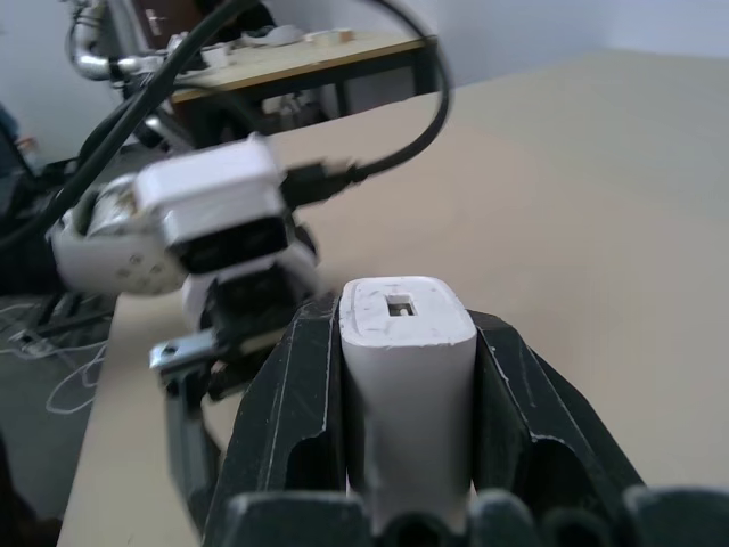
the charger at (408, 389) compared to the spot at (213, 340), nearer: the charger at (408, 389)
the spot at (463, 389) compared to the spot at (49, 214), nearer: the spot at (463, 389)
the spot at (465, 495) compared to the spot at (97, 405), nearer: the spot at (465, 495)
